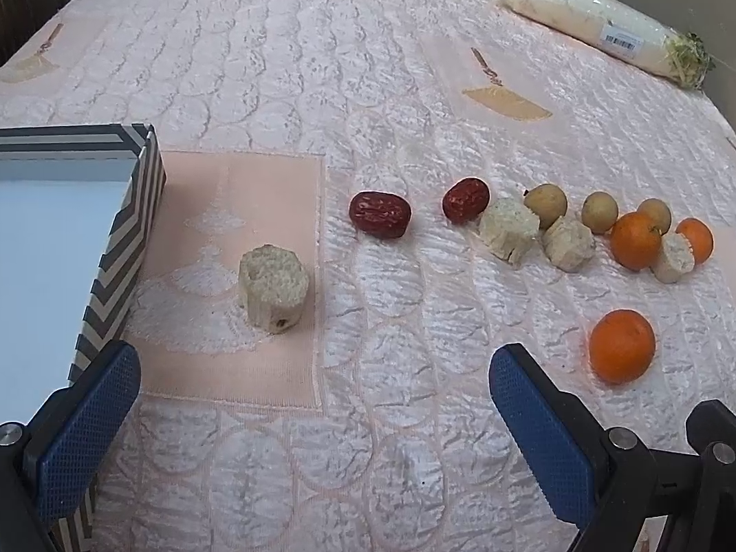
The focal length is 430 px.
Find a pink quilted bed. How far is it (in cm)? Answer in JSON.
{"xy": [251, 73], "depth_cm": 27.4}
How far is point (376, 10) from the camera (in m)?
0.364
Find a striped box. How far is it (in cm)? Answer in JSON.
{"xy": [113, 238], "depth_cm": 14.0}
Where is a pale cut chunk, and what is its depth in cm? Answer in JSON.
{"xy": [273, 288], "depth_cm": 15.4}
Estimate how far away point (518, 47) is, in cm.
35.9
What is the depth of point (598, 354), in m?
0.151
